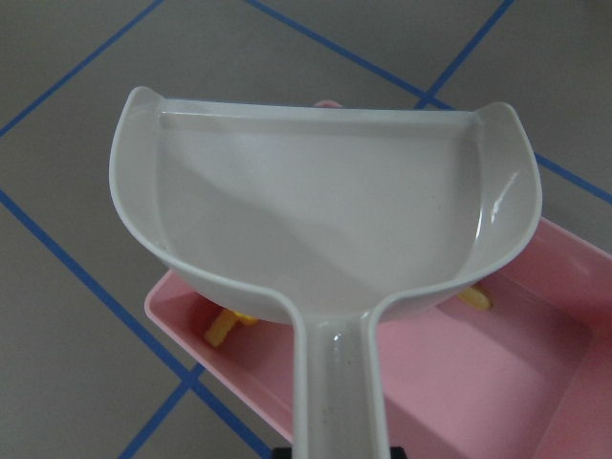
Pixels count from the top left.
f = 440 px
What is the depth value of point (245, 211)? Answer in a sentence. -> The distance between the lens and point (245, 211) is 24.0 cm.
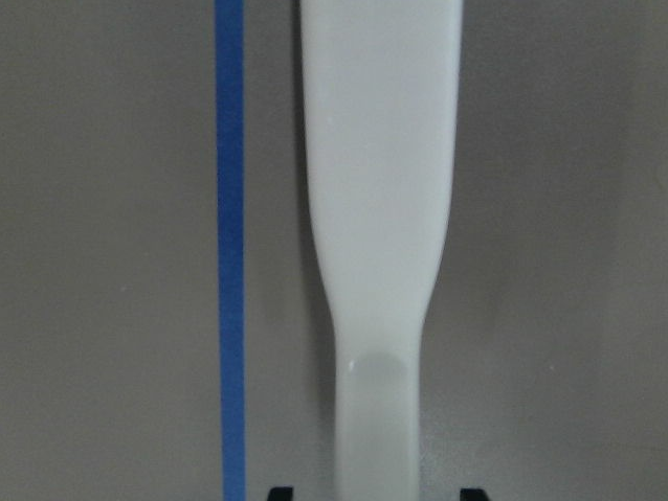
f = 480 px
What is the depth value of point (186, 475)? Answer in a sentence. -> The distance between the lens and point (186, 475) is 21.6 cm.
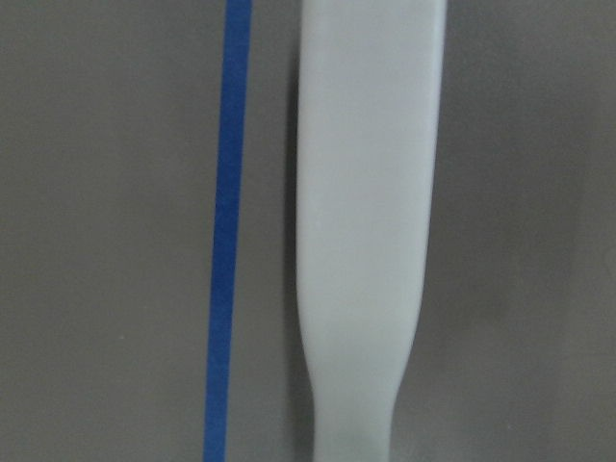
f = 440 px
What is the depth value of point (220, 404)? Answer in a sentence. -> The distance between the lens and point (220, 404) is 20.1 cm.
